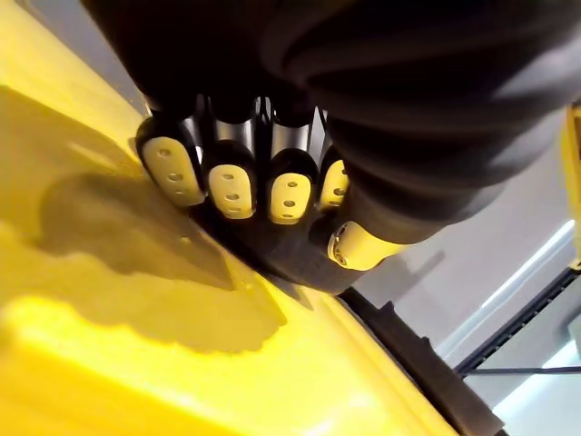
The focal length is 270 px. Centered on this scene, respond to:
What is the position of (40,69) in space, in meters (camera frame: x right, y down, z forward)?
(-0.140, -0.087, 0.147)

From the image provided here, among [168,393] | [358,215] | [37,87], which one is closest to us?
[168,393]

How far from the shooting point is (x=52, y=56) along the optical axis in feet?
0.675

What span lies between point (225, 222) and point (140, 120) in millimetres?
178

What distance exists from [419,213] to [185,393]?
64 millimetres

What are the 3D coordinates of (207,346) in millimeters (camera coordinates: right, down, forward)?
(-20, 27, 63)

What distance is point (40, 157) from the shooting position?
2.97 inches

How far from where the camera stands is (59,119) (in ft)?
0.363

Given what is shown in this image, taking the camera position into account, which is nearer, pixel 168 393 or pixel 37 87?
pixel 168 393

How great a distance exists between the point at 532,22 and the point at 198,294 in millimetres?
88

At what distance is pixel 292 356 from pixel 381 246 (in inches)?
1.88

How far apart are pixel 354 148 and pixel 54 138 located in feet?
0.327

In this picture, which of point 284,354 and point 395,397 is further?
point 395,397

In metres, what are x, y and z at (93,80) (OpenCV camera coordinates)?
(-0.186, -0.135, 0.251)

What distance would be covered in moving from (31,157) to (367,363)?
0.178 meters

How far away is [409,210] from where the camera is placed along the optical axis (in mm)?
69

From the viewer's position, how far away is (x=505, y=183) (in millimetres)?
62

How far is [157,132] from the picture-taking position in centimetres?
8.5

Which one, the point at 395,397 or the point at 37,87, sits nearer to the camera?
the point at 37,87

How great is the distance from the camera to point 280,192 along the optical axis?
10.3 cm

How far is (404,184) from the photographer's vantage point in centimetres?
6.2

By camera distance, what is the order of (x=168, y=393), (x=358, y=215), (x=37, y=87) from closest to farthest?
1. (x=168, y=393)
2. (x=358, y=215)
3. (x=37, y=87)

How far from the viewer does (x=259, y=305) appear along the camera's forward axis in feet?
0.340
